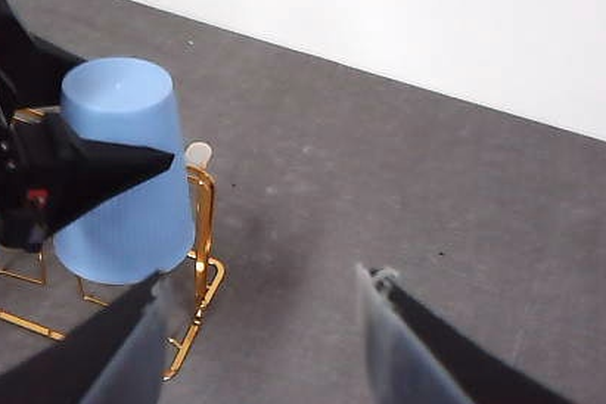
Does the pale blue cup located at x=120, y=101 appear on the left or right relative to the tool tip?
Left
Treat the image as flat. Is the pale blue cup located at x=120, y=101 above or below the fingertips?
Above
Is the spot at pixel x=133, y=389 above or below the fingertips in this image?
Below
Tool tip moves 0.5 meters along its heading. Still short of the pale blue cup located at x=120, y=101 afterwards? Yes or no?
No
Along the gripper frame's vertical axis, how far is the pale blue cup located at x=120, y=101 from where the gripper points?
Down: 0.024 meters
